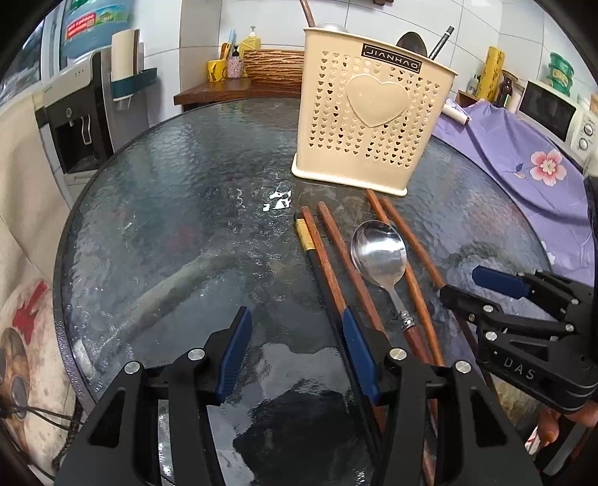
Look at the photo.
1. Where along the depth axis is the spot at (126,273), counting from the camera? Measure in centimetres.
13.7 centimetres
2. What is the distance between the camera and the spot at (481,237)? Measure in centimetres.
21.7 centimetres
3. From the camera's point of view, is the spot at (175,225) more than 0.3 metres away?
No
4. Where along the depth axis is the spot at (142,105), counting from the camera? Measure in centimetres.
57.9 centimetres
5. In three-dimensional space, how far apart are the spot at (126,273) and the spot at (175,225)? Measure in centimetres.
5.9 centimetres
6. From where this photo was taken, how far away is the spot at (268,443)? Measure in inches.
3.3 inches
